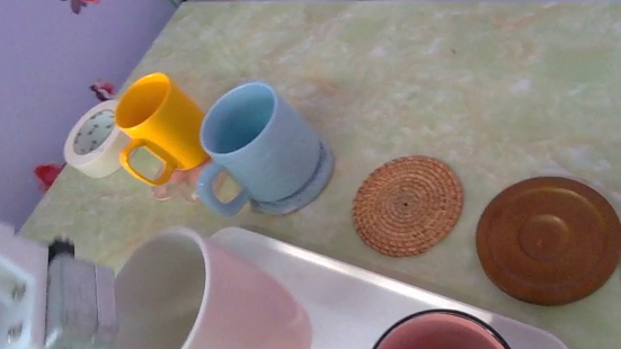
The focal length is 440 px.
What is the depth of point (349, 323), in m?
0.392
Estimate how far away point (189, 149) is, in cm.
53.1
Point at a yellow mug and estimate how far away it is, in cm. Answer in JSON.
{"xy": [154, 116], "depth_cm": 47.8}
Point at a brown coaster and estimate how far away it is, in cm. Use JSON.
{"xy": [549, 240], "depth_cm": 35.2}
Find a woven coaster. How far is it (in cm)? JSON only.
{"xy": [408, 206], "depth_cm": 41.8}
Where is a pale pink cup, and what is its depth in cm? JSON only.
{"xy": [211, 319], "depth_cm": 19.8}
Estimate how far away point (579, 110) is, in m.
0.397
